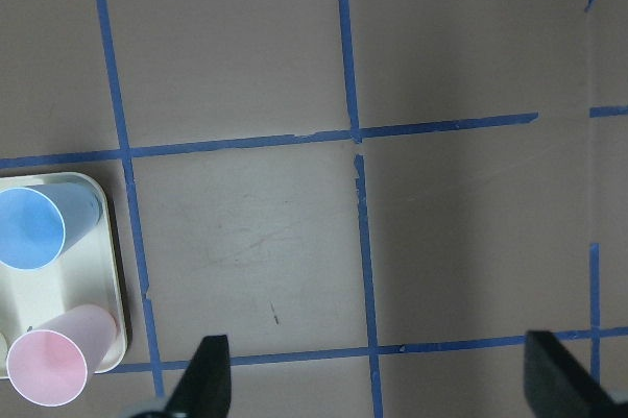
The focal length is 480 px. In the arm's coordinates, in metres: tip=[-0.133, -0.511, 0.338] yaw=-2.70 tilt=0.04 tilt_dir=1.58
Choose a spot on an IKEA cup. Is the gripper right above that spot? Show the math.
IKEA cup: at (45, 219)
Going straight down, the gripper lands at: (354, 176)
Error right in the image ≈ -0.303 m
Error up in the image ≈ -0.034 m
Image right, in the arm's axes = (cos(yaw), sin(yaw)) = (cos(-2.70), sin(-2.70)) = (-0.904, -0.427)
Image up, in the arm's axes = (-sin(yaw), cos(yaw)) = (0.427, -0.904)
Move = error right × image right + error up × image up = -0.303 × (-0.904, -0.427) + (-0.034) × (0.427, -0.904) = (0.259, 0.160) m
New position = tip + move = (-0.133, -0.511) + (0.259, 0.160) = (0.126, -0.351) m
Distance to move = √(0.259² + 0.160²) = 0.304 m
Lined up (within 0.02 m)? 0.304 ≥ 0.02, so no
